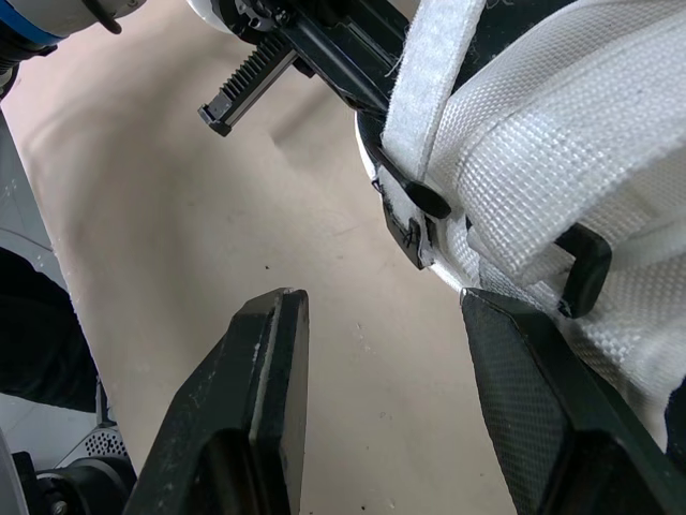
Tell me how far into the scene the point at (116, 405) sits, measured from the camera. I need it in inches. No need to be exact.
~7 in
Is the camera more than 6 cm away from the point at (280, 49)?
yep
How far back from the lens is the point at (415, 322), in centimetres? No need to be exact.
~14 cm
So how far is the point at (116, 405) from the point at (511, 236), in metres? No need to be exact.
~0.19 m
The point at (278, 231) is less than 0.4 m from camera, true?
yep
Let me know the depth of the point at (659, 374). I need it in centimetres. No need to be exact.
~6 cm
